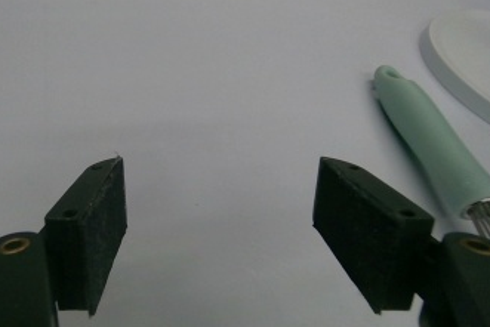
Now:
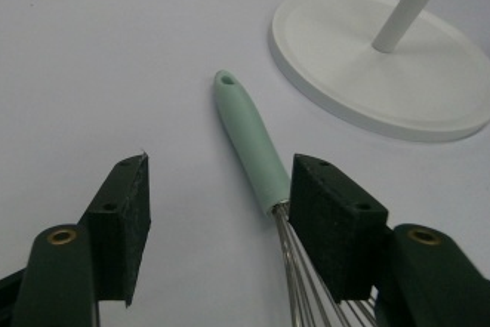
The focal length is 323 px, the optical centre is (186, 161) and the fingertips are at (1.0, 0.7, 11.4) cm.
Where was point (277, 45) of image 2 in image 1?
[436, 52]
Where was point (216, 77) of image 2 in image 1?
[379, 71]
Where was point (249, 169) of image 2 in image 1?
[431, 162]
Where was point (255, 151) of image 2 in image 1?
[440, 144]
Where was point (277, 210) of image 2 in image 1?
[475, 209]
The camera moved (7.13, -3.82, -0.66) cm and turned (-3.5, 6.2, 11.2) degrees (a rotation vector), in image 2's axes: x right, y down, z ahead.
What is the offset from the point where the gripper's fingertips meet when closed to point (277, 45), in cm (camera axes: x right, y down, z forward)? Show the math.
In image 1: (436, 52)
Lens distortion: small
Corrected for the turn = (436, 52) rotated by (3.5, -6.2, -11.2) degrees = (364, -3)
Shift in x = 364 - 277 = 87 px
Pixels from centre = 364 - 186 = 178 px
Depth = (focal length * move right - pixels from centre * move ahead) / shift = (323 * 7.13 - 178 * (-0.66)) / 87 = (2302.99 - (-117.48)) / 87 = 2420.47 / 87 = 27.8 cm
Right of the camera = (x - centre x) * depth / focal length = (277 - 186) * 27.8 / 323 = 7.8 cm
Down from the camera = (y - centre y) * depth / focal length = (45 - 161) * 27.8 / 323 = -10.0 cm
Offset = (right, down, depth) - fingertips = (7.8, -10.0, 27.8) - (1.0, 0.7, 11.4) = (6.8, -10.7, 16.4) cm
Is that point where the fingertips would close? no
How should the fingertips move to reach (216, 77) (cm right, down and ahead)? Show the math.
In image 1: (379, 71)
Lens distortion: small
Corrected for the turn = (379, 71) rotated by (3.5, -6.2, -11.2) degrees = (316, 23)
Shift in x = 316 - 216 = 100 px
Pixels from centre = 316 - 186 = 130 px
Depth = (focal length * move right - pixels from centre * move ahead) / shift = (323 * 7.13 - 130 * (-0.66)) / 100 = (2302.99 - (-85.8)) / 100 = 2388.79 / 100 = 23.9 cm
Right of the camera = (x - centre x) * depth / focal length = (216 - 186) * 23.9 / 323 = 2.2 cm
Down from the camera = (y - centre y) * depth / focal length = (77 - 161) * 23.9 / 323 = -6.2 cm
Offset = (right, down, depth) - fingertips = (2.2, -6.2, 23.9) - (1.0, 0.7, 11.4) = (1.2, -6.9, 12.5) cm
Is that point where the fingertips would close? no
